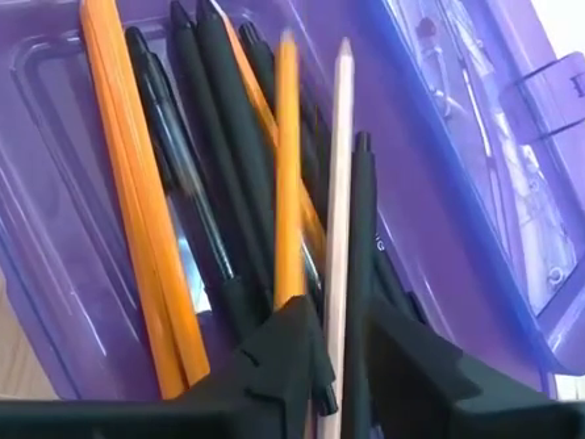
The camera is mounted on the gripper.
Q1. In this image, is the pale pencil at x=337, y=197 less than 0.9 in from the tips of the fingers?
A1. No

